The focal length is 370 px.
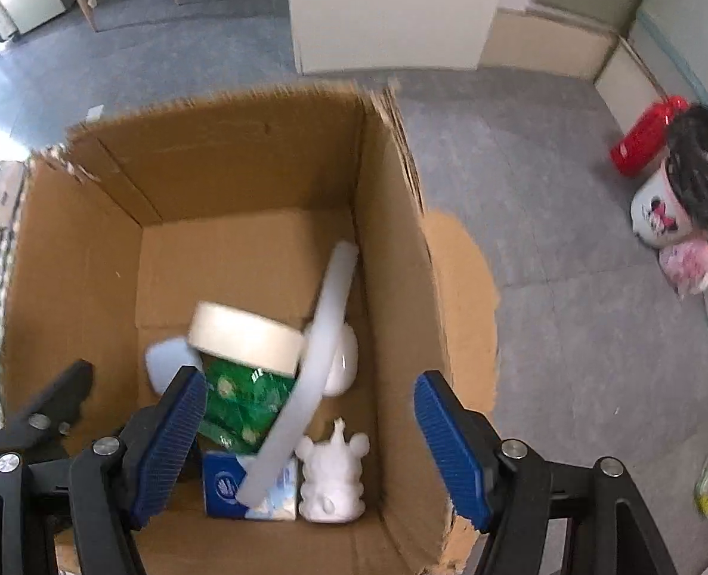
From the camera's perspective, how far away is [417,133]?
3.184 ft

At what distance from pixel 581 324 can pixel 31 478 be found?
104.3 centimetres

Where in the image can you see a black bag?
[693, 193]

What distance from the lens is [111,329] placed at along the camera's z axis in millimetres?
262

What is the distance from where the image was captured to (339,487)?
0.791 ft

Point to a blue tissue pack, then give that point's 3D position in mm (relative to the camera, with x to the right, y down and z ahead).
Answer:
[228, 488], at (-96, 163, 250)

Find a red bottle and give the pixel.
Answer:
[649, 142]

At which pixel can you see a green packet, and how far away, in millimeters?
[246,405], 269 millimeters

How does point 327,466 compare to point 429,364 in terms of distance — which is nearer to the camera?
point 429,364

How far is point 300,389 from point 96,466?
0.21 meters

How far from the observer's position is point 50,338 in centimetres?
18.9

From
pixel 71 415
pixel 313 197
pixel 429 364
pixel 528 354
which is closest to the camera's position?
pixel 71 415

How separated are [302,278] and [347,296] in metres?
0.05

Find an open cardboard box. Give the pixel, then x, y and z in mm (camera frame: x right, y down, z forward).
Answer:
(73, 259), at (-214, -21, 221)

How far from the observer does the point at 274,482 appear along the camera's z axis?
24.8cm

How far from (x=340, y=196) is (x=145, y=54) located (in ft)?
4.48

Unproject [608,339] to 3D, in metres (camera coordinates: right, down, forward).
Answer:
(0.712, 0.147, 0.834)

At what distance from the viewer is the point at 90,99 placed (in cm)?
98.2

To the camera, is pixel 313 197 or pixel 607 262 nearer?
pixel 313 197

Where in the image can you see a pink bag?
(693,265)

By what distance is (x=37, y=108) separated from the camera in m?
0.98

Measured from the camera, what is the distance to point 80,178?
0.22 meters

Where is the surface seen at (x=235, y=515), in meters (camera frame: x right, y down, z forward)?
(-0.090, 0.187, 0.245)
